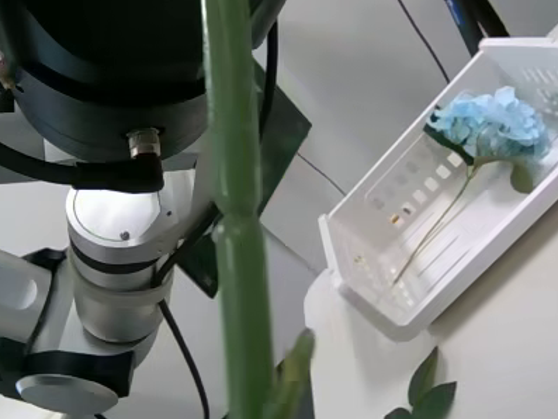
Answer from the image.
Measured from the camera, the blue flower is 68.2 centimetres away.
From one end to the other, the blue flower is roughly 13.9 centimetres.
